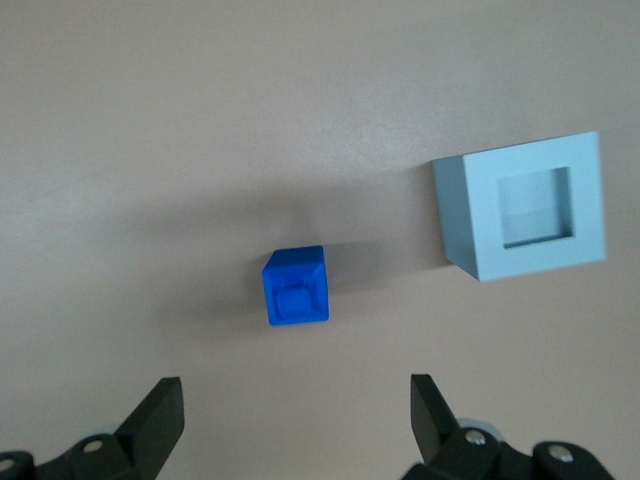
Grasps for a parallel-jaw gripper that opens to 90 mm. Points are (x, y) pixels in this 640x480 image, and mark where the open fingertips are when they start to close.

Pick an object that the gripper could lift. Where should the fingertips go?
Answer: [[256, 290], [341, 281]]

